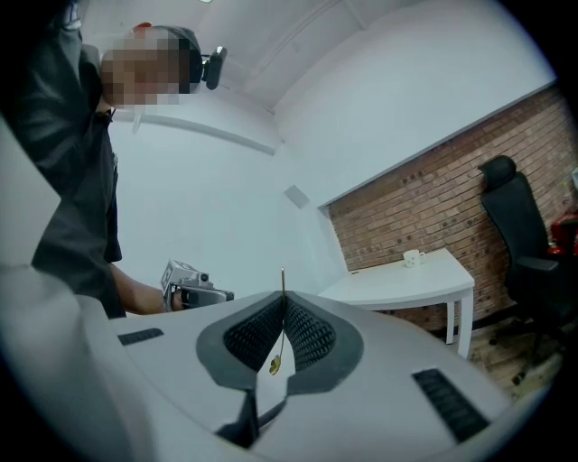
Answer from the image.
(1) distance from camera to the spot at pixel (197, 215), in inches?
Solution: around 28.3 inches
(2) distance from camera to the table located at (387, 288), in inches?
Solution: around 22.1 inches
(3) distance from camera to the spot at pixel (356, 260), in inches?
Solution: around 45.5 inches
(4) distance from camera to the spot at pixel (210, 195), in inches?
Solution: around 31.9 inches
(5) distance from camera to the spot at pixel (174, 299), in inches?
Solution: around 7.9 inches
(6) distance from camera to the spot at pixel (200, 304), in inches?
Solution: around 7.3 inches
